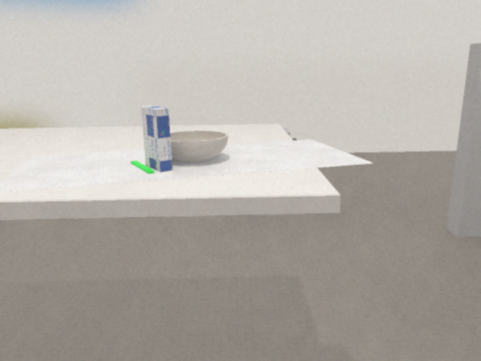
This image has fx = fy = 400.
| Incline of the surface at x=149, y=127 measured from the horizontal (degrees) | 90 degrees |
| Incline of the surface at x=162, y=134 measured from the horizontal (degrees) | 89 degrees |
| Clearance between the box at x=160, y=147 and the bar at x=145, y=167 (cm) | 0.6 cm |
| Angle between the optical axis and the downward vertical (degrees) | 75 degrees |
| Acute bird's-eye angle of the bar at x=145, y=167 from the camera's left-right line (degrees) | 58 degrees |
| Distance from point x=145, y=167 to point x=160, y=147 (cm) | 5.4 cm |
